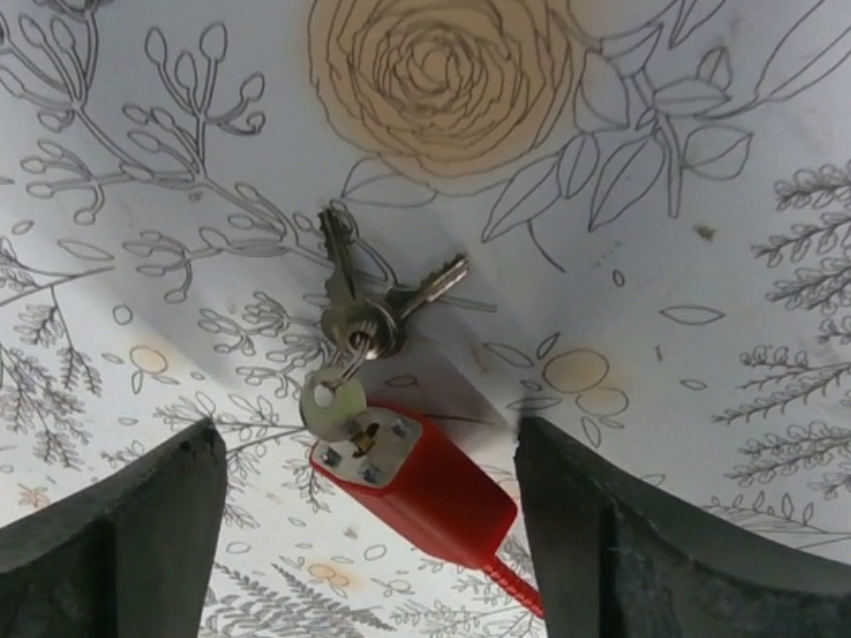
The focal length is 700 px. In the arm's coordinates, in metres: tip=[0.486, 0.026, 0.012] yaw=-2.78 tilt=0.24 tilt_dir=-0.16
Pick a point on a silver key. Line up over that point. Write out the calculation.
Silver key: at (365, 318)
Going straight down, the gripper lands at: (370, 427)
Offset right in the image ≈ -0.001 m
Offset up in the image ≈ 0.027 m
Image right, in the arm's axes = (cos(yaw), sin(yaw)) = (cos(-2.78), sin(-2.78)) = (-0.935, -0.354)
Image up, in the arm's axes = (-sin(yaw), cos(yaw)) = (0.354, -0.935)
Move = offset right × image right + offset up × image up = -0.001 × (-0.935, -0.354) + 0.027 × (0.354, -0.935) = (0.010, -0.025) m
New position = tip + move = (0.486, 0.026) + (0.010, -0.025) = (0.496, 0.001) m
Length of the move = √(0.010² + (-0.025)²) = 0.027 m
Lined up before moving (within 0.02 m)? 0.027 ≥ 0.02, so no
